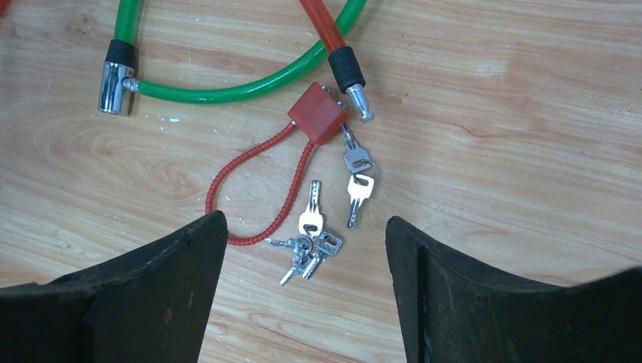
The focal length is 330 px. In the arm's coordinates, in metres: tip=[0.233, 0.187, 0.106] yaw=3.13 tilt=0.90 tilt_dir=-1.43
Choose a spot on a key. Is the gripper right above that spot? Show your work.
Key: pixel (362, 183)
Spot straight below the gripper: (335, 204)
Offset right in the image ≈ 0.021 m
Offset up in the image ≈ 0.016 m
Image right, in the arm's axes = (cos(yaw), sin(yaw)) = (cos(3.13), sin(3.13)) = (-1.000, 0.012)
Image up, in the arm's axes = (-sin(yaw), cos(yaw)) = (-0.012, -1.000)
Move = offset right · image right + offset up · image up = 0.021 · (-1.000, 0.012) + 0.016 · (-0.012, -1.000) = (-0.021, -0.016) m
New position = tip + move = (0.233, 0.187) + (-0.021, -0.016) = (0.212, 0.171) m
Distance to move = √((-0.021)² + (-0.016)²) = 0.026 m
Lined up (within 0.02 m)? 0.026 ≥ 0.02, so no
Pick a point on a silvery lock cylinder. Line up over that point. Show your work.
Silvery lock cylinder: pixel (114, 98)
Spot straight below the gripper: (335, 204)
Offset right in the image ≈ -0.175 m
Offset up in the image ≈ 0.085 m
Image right, in the arm's axes = (cos(yaw), sin(yaw)) = (cos(3.13), sin(3.13)) = (-1.000, 0.012)
Image up, in the arm's axes = (-sin(yaw), cos(yaw)) = (-0.012, -1.000)
Move = offset right · image right + offset up · image up = -0.175 · (-1.000, 0.012) + 0.085 · (-0.012, -1.000) = (0.174, -0.087) m
New position = tip + move = (0.233, 0.187) + (0.174, -0.087) = (0.407, 0.100) m
Distance to move = √(0.174² + (-0.087)²) = 0.195 m
Already lined up (within 0.02 m)? 0.195 ≥ 0.02, so no
